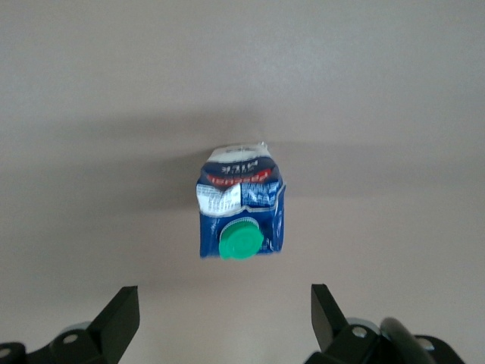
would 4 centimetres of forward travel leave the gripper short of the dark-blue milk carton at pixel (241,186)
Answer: yes
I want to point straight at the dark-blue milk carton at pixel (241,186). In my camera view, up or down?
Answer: up
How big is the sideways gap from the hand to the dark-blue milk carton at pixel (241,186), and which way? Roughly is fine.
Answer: 1 centimetre to the right
